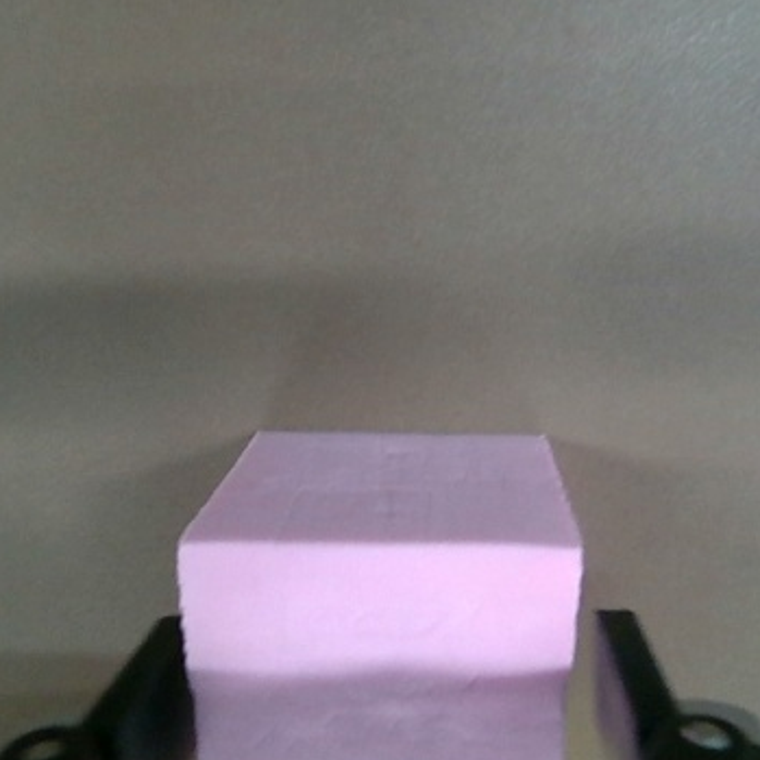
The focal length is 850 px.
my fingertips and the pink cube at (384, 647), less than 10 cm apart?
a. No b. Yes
b. Yes
